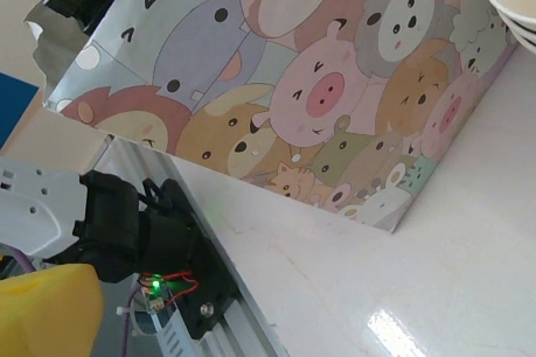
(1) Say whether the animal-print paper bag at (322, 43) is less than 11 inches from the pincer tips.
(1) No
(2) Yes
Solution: (2)
